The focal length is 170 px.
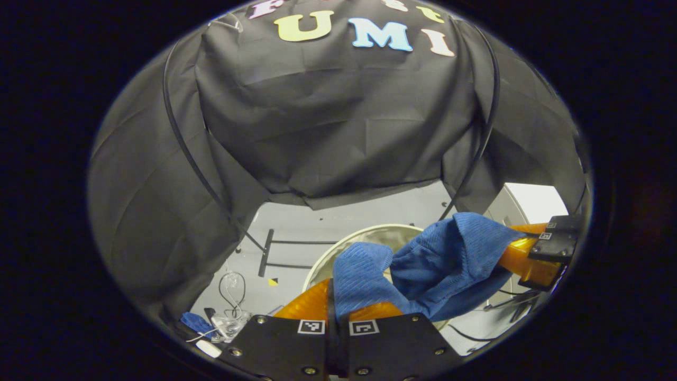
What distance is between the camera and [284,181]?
105.5 cm

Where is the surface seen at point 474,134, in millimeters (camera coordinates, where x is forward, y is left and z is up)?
(709, -823, 395)

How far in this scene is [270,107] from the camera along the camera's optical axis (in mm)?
718

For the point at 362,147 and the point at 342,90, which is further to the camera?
the point at 362,147

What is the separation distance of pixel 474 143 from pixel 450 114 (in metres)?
0.259

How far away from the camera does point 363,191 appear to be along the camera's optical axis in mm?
1073

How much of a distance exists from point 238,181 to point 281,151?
367mm

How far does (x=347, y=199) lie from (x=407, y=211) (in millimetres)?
383

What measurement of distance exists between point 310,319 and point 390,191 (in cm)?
103.6

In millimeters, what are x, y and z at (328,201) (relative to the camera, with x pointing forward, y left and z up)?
(1074, 62, -64)

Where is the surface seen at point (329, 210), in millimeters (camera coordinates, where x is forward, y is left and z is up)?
(1048, 54, -130)

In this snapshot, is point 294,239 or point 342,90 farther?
point 294,239

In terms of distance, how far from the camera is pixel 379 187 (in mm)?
1047

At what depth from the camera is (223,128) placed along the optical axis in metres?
0.751

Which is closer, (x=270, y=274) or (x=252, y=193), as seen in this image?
(x=270, y=274)

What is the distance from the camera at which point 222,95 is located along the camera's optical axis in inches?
24.00

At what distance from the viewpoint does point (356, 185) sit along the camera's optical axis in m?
1.034

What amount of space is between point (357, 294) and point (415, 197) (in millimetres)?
1025

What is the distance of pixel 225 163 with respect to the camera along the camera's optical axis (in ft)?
2.746

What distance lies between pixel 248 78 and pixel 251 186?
2.564 feet

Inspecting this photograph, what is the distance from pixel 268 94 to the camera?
669mm
